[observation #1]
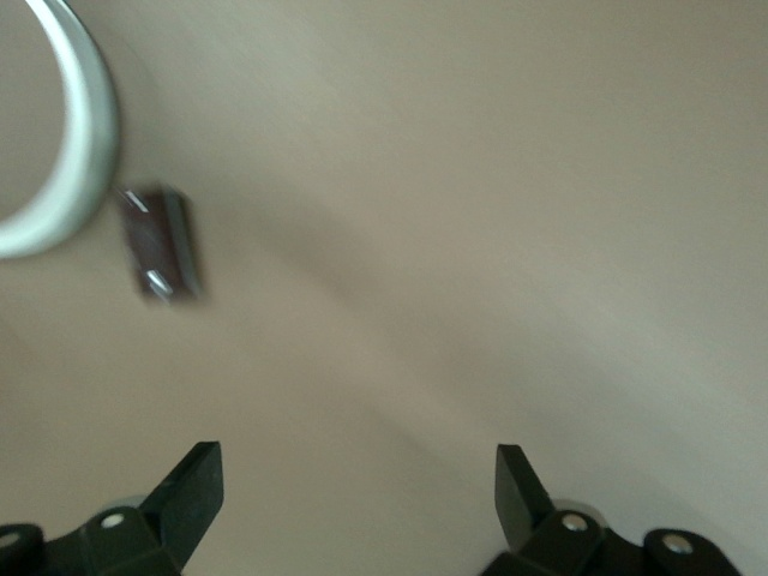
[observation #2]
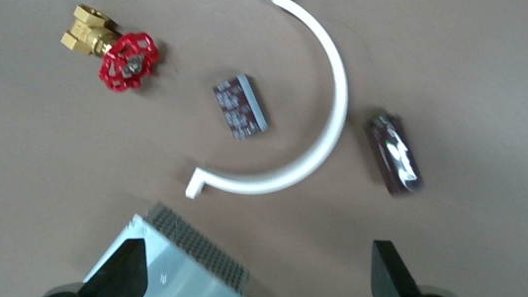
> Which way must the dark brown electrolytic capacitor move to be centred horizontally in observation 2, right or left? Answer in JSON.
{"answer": "left"}
